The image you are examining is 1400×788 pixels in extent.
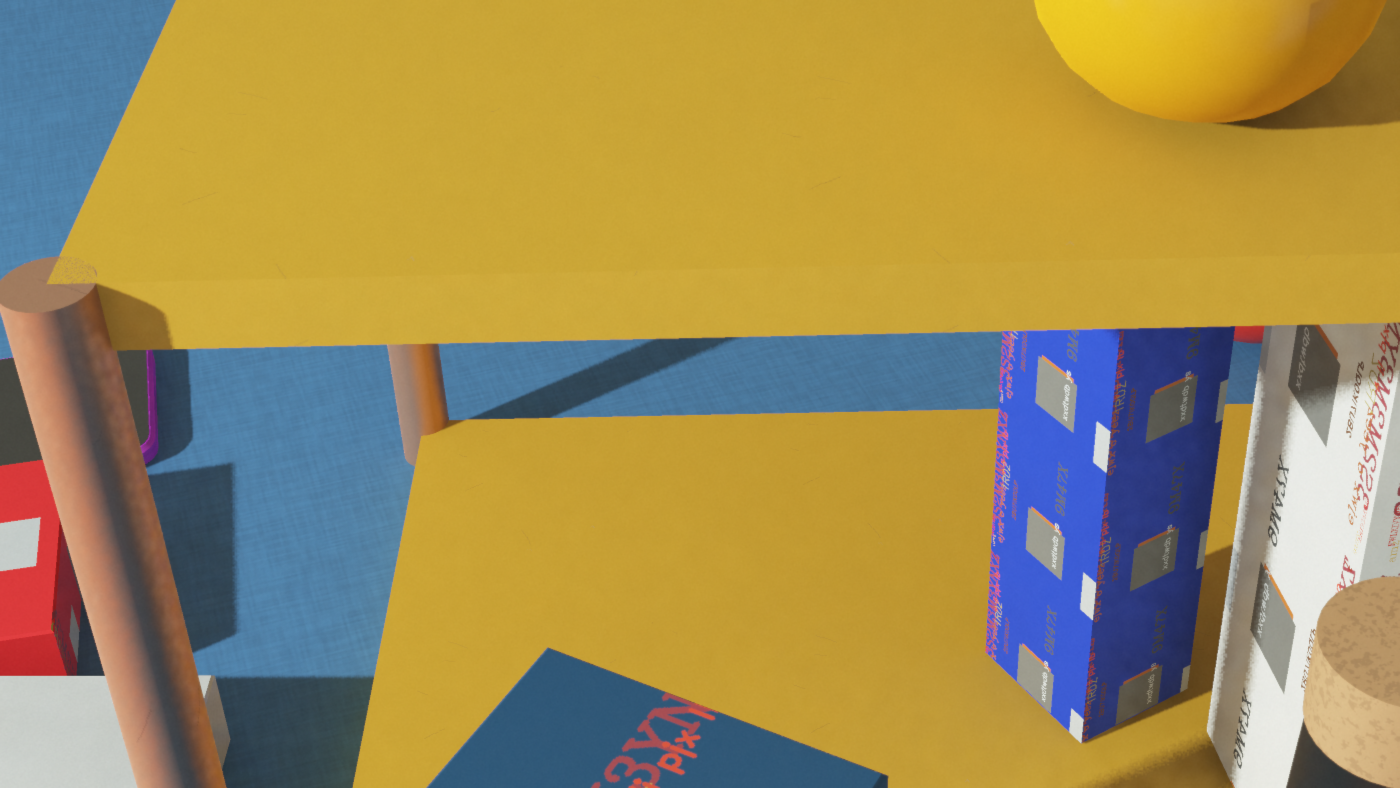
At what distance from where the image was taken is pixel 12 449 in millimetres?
751

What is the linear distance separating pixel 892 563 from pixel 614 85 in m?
0.297

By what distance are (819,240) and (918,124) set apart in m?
0.042

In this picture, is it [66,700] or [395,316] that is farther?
[66,700]

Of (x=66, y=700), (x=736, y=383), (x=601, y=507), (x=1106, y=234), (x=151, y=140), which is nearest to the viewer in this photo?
(x=1106, y=234)

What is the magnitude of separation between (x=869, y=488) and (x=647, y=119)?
1.055 ft

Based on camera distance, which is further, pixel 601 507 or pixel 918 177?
pixel 601 507

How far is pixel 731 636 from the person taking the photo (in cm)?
65.4

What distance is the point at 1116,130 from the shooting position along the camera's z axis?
1.288ft

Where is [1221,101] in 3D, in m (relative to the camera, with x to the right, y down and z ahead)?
(0.089, -0.050, 0.372)

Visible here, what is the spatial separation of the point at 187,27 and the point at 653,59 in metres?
0.097

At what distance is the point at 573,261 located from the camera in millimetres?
366

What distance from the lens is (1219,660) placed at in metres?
0.596

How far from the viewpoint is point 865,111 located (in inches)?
15.81

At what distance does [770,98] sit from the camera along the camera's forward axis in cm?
40.7

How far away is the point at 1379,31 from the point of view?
41.8cm

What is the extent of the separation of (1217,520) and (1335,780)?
1.157 ft

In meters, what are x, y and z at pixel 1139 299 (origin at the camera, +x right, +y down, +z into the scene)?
(0.074, -0.016, 0.364)

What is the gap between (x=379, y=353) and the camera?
801mm

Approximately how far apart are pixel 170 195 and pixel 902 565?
0.340 m

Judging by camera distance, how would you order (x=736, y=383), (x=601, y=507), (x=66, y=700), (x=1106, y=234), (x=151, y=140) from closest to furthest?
(x=1106, y=234), (x=151, y=140), (x=66, y=700), (x=601, y=507), (x=736, y=383)

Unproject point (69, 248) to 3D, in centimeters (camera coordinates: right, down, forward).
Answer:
(-10.9, -2.5, 37.5)

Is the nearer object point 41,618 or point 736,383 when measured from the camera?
point 41,618
